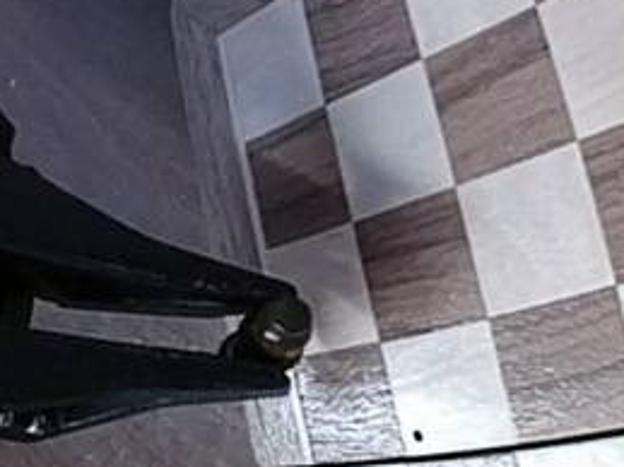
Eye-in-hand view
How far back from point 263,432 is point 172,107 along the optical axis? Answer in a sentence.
Measured from the camera, point 172,107 sits behind point 263,432 by 6.0 centimeters.

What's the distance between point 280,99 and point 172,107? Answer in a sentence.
Taking depth into account, point 280,99 and point 172,107 are 8.3 centimeters apart.

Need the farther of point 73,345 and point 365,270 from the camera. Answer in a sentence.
Of point 73,345 and point 365,270, the camera is farther from point 365,270.

